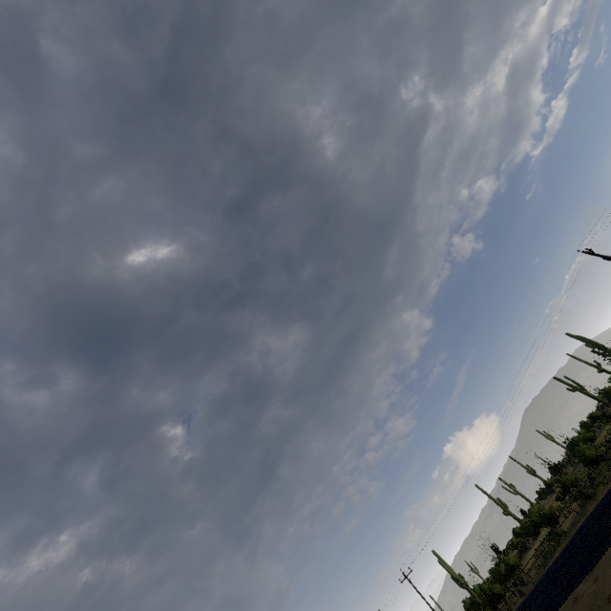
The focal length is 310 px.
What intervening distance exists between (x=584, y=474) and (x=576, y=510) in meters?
8.64

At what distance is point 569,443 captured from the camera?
50.3 metres

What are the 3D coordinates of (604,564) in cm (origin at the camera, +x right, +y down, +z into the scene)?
(1329, 1151, 1357)

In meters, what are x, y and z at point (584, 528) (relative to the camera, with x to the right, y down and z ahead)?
(18.07, 14.42, 19.77)

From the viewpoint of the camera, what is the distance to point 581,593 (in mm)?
14023

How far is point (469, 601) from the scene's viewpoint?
6606 centimetres

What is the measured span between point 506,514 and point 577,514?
153 feet

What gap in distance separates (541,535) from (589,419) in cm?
2732

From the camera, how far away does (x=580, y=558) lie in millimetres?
16844

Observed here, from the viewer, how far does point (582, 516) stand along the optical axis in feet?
73.6

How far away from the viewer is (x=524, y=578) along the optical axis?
26047 mm

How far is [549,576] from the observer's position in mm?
20750

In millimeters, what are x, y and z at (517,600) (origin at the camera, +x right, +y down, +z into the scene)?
(18046, 25102, 25953)

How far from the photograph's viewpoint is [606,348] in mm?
41812

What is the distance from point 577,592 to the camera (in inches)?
575
